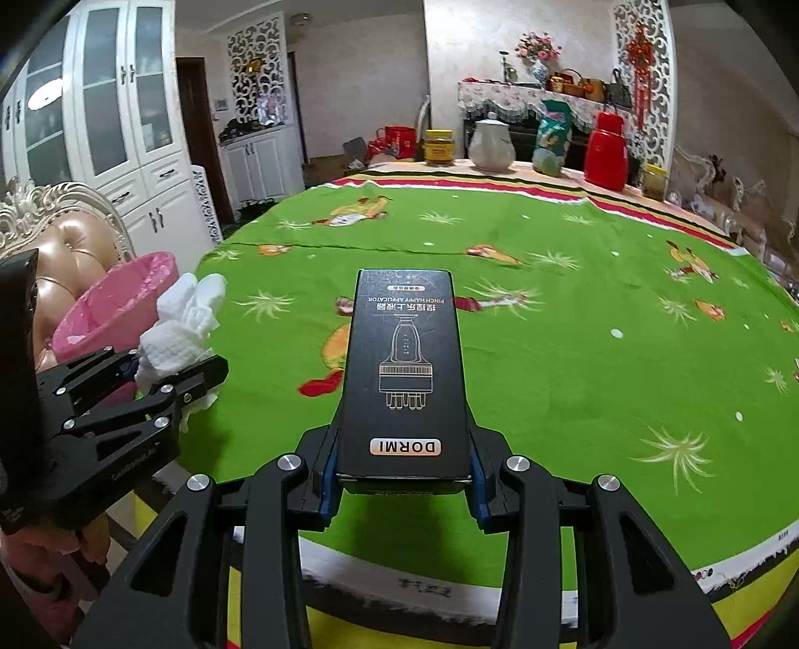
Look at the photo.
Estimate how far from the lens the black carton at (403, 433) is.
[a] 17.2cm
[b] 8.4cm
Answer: b
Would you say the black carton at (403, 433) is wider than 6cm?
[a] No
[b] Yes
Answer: a
